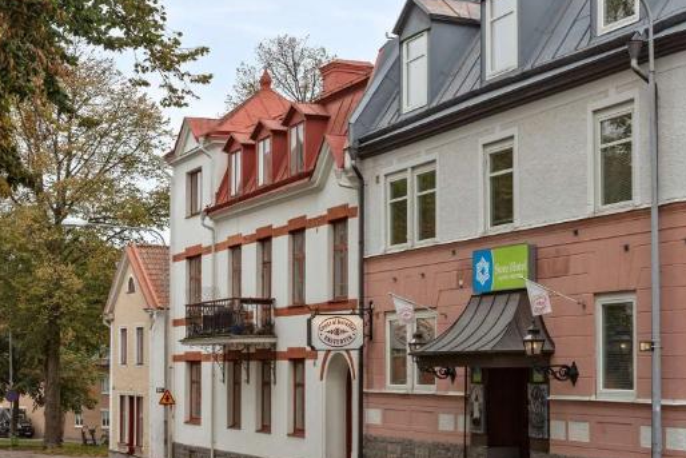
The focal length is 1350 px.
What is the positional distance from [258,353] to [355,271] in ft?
21.1

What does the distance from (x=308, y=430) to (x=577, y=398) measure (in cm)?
1186

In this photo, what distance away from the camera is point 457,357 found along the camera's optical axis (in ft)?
73.8

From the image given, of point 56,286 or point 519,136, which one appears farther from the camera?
point 56,286

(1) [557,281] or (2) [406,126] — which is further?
(2) [406,126]

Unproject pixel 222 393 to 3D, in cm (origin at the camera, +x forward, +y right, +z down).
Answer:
(3797, -334, 456)

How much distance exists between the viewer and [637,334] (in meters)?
19.5

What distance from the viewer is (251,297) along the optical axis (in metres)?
35.4

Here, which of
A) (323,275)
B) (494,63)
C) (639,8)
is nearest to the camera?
(639,8)

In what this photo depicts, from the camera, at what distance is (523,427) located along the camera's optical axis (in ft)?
80.2

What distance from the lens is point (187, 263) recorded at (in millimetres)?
40893

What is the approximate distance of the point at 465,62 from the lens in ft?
86.0

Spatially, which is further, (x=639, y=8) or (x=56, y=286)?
(x=56, y=286)

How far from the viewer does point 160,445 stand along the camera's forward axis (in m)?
42.6

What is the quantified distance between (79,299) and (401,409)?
95.7 feet

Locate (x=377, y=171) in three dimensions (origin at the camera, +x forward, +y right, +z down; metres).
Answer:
(28.45, 0.72, -1.21)

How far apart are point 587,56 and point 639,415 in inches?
221

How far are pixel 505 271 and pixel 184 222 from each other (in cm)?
1978

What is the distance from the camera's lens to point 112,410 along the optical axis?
49452 mm

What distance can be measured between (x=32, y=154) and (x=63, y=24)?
30196 millimetres

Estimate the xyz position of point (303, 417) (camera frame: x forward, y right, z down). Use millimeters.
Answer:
(32566, -930, 4504)

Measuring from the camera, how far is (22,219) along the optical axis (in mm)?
51649

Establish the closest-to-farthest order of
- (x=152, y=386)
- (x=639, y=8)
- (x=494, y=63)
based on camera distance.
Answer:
(x=639, y=8) < (x=494, y=63) < (x=152, y=386)
